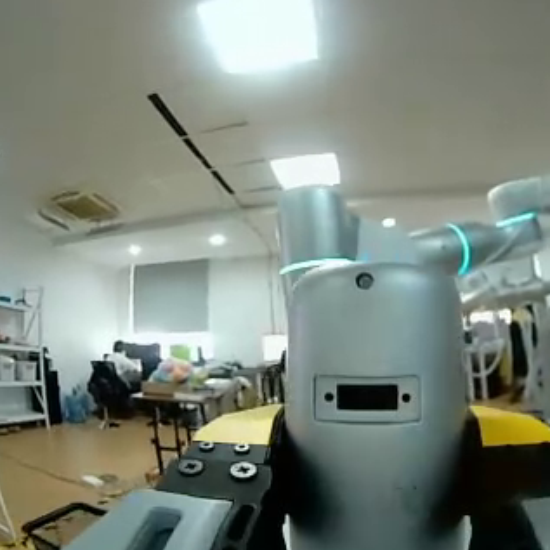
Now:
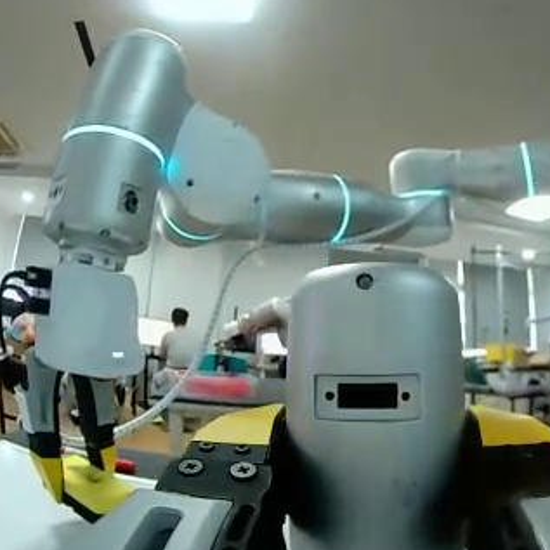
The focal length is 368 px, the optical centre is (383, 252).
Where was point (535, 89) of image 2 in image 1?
out of view
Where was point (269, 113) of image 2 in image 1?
[356, 130]
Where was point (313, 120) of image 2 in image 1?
[398, 127]
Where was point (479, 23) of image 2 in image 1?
[526, 8]
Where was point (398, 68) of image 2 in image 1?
[464, 65]
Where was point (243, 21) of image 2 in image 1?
[311, 58]
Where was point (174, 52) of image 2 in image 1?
[335, 191]
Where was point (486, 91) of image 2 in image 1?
out of view
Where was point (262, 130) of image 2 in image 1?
[353, 146]
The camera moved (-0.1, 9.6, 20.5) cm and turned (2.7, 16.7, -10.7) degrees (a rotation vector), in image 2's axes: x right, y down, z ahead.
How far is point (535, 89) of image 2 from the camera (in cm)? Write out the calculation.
In image 1: out of view, so can't triangulate
Estimated depth ≈ 226.7 cm
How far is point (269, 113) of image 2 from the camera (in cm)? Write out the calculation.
In image 1: (356, 130)
Lens distortion: too large to triangulate
Estimated depth ≈ 258.0 cm
